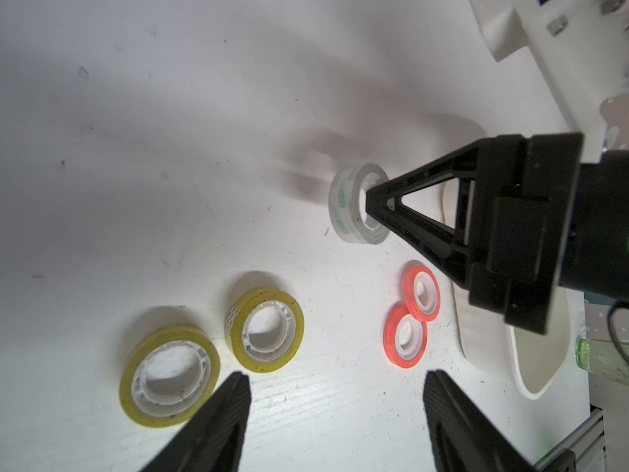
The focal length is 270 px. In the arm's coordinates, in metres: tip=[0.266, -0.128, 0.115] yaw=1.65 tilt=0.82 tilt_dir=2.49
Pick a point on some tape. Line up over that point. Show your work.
Tape: at (171, 371)
Spot straight below the gripper: (250, 326)
Gap right in the image ≈ -0.044 m
Gap up in the image ≈ -0.019 m
Image right, in the arm's axes = (cos(yaw), sin(yaw)) = (cos(1.65), sin(1.65)) = (-0.079, 0.997)
Image up, in the arm's axes = (-sin(yaw), cos(yaw)) = (-0.997, -0.079)
Move = gap right × image right + gap up × image up = -0.044 × (-0.079, 0.997) + (-0.019) × (-0.997, -0.079) = (0.022, -0.042) m
New position = tip + move = (0.266, -0.128) + (0.022, -0.042) = (0.288, -0.170) m
Distance to move = √(0.022² + (-0.042)²) = 0.047 m
Lined up before moving (within 0.02 m)? 0.047 ≥ 0.02, so no
